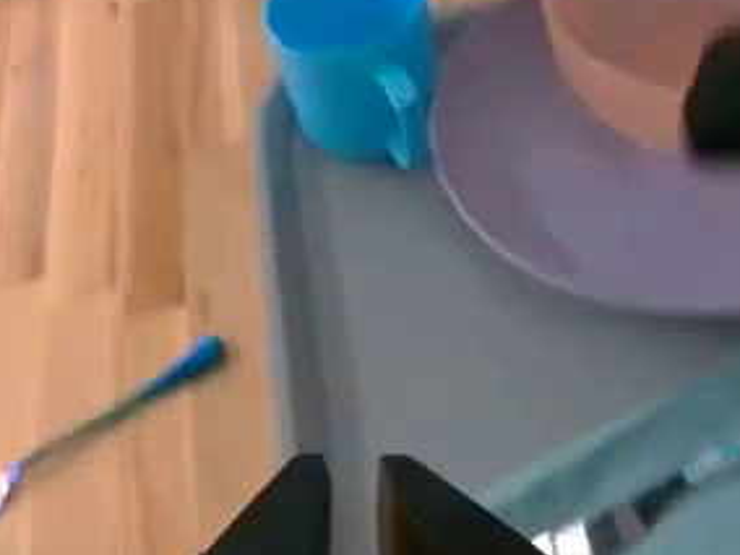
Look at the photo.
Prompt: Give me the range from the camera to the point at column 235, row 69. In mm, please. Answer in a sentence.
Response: The point at column 235, row 69 has a depth from the camera of 573 millimetres.

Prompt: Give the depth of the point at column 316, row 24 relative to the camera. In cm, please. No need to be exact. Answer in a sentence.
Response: The range from the camera to the point at column 316, row 24 is 48 centimetres.

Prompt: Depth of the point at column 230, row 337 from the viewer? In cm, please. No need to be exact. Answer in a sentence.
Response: The point at column 230, row 337 sits 45 centimetres from the camera.

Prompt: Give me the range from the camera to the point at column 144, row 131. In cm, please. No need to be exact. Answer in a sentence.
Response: Seen from the camera, the point at column 144, row 131 lies at a depth of 56 centimetres.

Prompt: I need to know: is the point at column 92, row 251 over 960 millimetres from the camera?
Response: no

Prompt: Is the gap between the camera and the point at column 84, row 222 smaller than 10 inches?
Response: no

